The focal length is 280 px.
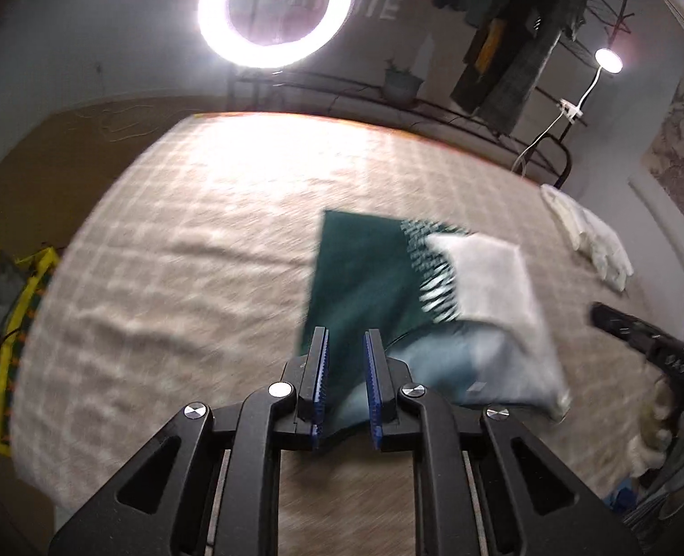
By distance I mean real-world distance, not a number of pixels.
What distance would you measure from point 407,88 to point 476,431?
1.059m

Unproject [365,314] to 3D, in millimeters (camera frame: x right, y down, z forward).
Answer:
(20, 30, 228)

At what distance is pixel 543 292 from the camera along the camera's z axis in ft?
0.960

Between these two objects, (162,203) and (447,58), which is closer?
(162,203)

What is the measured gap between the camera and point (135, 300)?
8.01 inches

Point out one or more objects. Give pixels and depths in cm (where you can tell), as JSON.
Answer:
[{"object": "checked beige blanket", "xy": [186, 261], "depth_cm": 23.7}, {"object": "ring light", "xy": [276, 22]}]

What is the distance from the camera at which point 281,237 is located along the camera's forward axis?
27.1 cm

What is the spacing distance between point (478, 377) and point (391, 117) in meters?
1.376

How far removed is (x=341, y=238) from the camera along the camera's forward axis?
0.276 metres

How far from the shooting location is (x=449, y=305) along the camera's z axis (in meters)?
0.234

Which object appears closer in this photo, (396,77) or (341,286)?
(341,286)

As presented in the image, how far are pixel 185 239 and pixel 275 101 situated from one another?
1237mm

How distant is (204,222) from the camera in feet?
0.880

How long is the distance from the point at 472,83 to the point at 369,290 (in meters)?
1.056

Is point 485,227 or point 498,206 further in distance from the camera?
point 498,206

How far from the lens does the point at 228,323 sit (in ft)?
0.688

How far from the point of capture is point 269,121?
42.7cm

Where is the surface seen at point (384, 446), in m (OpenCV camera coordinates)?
(0.012, 0.046, 0.066)
